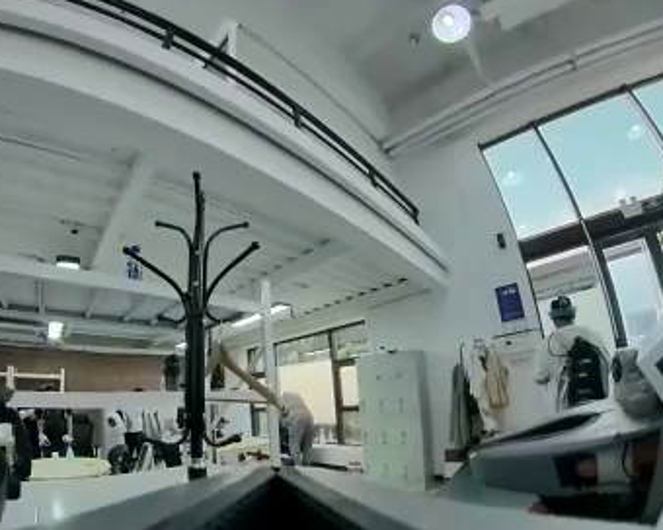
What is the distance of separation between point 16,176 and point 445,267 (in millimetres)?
4606

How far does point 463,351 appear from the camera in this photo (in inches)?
139.11

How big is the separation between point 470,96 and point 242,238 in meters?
3.732

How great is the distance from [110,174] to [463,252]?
4.039 m

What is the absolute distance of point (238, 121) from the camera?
158.3 cm

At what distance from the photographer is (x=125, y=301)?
3.521 feet

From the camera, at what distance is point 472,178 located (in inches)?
165.32

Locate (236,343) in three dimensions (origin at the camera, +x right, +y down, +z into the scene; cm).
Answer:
(-179.0, 149.8, 526.6)

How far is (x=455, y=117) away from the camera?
410.9 cm

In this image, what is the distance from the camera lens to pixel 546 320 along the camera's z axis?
3413 millimetres

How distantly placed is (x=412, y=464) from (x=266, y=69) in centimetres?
503.8

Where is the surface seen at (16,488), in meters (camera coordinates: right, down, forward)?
(-0.454, 0.317, 0.198)

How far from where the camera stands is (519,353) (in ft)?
10.847

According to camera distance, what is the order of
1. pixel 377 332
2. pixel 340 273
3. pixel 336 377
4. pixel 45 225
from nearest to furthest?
pixel 45 225 < pixel 340 273 < pixel 377 332 < pixel 336 377

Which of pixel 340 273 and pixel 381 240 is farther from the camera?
pixel 340 273

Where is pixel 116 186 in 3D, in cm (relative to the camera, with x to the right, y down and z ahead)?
(-144.0, -60.5, 169.4)

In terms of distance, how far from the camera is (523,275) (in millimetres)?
3561

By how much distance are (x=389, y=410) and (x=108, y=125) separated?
13.668 ft

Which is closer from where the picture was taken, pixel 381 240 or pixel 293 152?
pixel 293 152

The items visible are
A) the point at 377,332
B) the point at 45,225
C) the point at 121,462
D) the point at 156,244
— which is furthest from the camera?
the point at 377,332

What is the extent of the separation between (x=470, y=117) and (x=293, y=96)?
2.612m

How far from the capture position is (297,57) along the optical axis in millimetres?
3244

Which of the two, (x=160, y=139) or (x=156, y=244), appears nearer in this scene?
(x=160, y=139)
